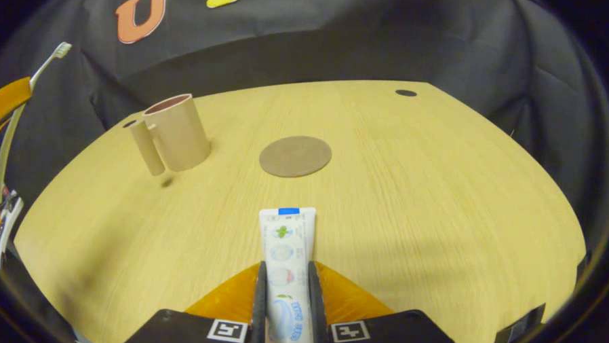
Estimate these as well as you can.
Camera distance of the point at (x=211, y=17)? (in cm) 42.9cm
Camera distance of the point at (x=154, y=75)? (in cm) 52.2cm
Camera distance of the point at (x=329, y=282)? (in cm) 11.1cm
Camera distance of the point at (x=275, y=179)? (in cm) 23.1cm
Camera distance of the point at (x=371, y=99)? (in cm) 40.8cm
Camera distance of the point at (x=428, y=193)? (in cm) 19.3cm
